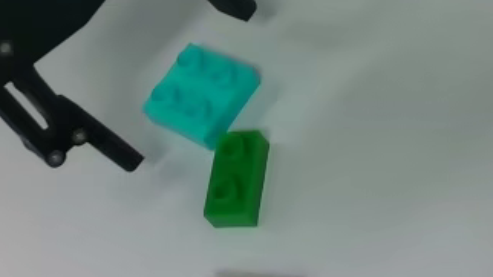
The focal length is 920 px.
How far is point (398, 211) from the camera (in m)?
0.284
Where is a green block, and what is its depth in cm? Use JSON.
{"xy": [238, 179], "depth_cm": 30.2}
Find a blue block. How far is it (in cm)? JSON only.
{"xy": [207, 87], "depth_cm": 32.8}
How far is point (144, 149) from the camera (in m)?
0.335
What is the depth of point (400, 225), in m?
0.281
